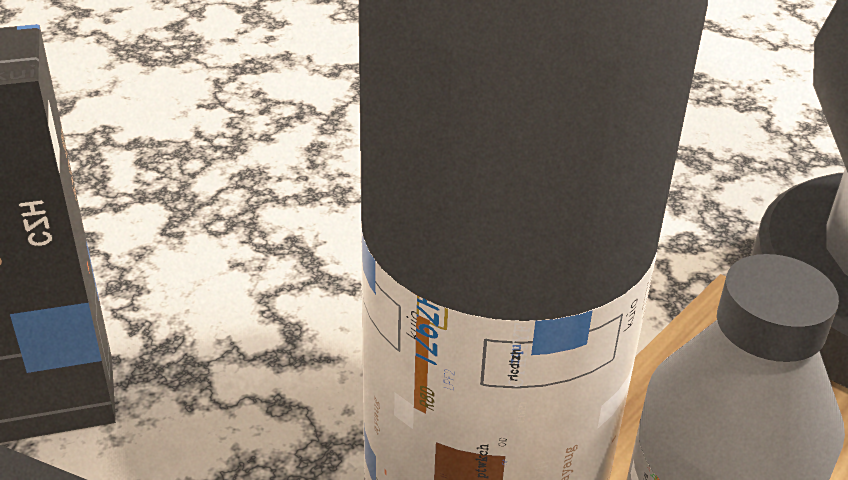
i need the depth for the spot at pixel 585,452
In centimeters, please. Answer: ~33.2 centimetres
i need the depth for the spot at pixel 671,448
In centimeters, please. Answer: ~31.1 centimetres
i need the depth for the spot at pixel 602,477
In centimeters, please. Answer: ~35.5 centimetres
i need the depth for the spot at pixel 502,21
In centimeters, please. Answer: ~23.7 centimetres
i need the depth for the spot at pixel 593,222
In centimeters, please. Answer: ~26.9 centimetres
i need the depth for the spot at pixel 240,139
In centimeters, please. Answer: ~63.1 centimetres
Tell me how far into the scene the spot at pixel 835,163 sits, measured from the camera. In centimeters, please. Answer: ~62.7 centimetres
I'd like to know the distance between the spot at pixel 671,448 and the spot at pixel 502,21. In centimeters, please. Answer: ~14.2 centimetres
